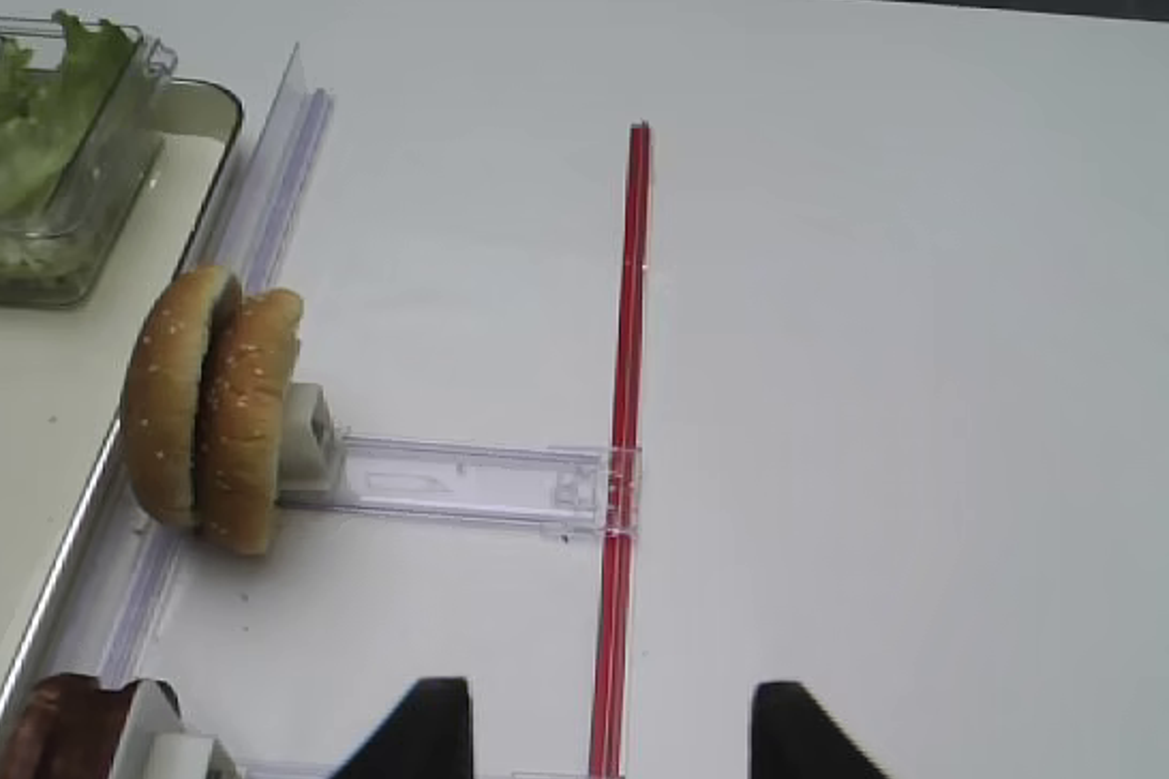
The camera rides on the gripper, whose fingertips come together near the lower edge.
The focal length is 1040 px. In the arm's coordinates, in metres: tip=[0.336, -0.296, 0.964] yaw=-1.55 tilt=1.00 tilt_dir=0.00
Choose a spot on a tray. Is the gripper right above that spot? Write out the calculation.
Tray: at (20, 382)
Spot straight below the gripper: below the picture
Error right in the picture ≈ -0.225 m
Error up in the picture ≈ 0.228 m
Picture right, in the arm's axes = (cos(yaw), sin(yaw)) = (cos(-1.55), sin(-1.55)) = (0.021, -1.000)
Picture up, in the arm's axes = (-sin(yaw), cos(yaw)) = (1.000, 0.021)
Move = error right × picture right + error up × picture up = -0.225 × (0.021, -1.000) + 0.228 × (1.000, 0.021) = (0.223, 0.230) m
Goal = tip + move = (0.336, -0.296) + (0.223, 0.230) = (0.559, -0.066) m
Distance to move = √(0.223² + 0.230²) = 0.320 m
Lined up (within 0.02 m)? 0.320 ≥ 0.02, so no
